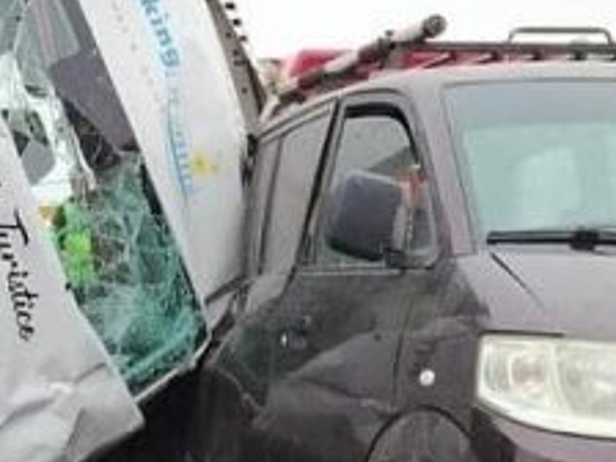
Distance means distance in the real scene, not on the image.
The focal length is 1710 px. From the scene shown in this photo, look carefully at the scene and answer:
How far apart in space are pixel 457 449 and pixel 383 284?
0.76m

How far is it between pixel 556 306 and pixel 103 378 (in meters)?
1.88

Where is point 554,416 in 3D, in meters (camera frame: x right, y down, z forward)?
(0.57, 0.43, 3.95)

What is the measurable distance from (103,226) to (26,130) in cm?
41

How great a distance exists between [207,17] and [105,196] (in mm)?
1055

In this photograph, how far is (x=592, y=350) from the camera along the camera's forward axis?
3.96m

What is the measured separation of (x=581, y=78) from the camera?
202 inches

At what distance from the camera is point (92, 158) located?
584 cm

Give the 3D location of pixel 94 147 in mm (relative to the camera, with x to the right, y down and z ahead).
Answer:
(-731, -287, 5859)

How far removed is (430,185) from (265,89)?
2.07 metres

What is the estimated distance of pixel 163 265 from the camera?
5909 mm

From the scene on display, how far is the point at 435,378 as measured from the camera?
4.34 meters

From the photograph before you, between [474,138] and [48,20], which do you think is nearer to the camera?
[474,138]

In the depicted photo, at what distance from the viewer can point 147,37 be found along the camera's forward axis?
243 inches

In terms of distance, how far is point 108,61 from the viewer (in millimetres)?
5964

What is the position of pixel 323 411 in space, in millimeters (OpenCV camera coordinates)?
(44, 525, 4969)

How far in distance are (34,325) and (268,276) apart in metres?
0.83

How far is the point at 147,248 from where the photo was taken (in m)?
5.88

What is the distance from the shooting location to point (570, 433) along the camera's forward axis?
390cm
